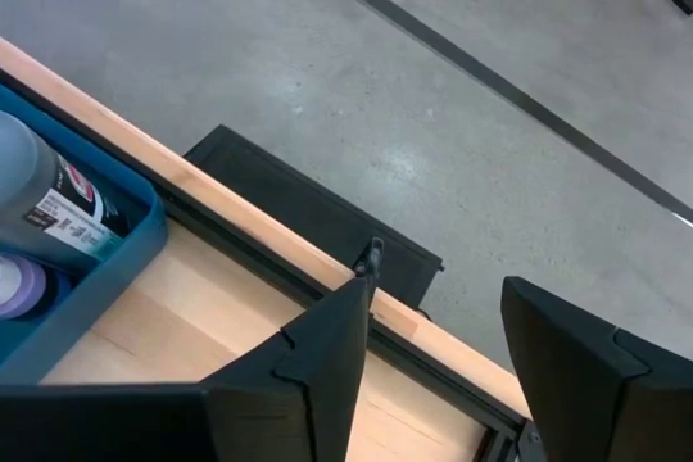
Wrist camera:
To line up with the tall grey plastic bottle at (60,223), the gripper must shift left.
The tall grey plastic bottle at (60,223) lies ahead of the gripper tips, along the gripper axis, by 0.094 m.
